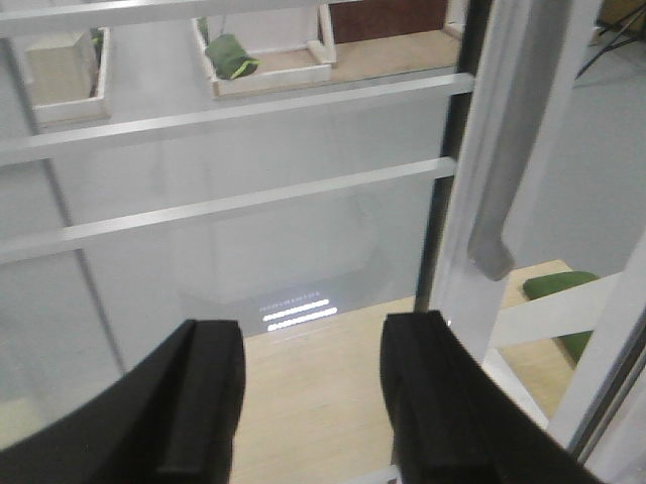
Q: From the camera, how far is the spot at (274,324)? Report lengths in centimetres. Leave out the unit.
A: 48.5
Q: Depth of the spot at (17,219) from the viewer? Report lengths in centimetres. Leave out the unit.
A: 32.0
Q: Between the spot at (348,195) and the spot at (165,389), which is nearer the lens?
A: spot at (165,389)
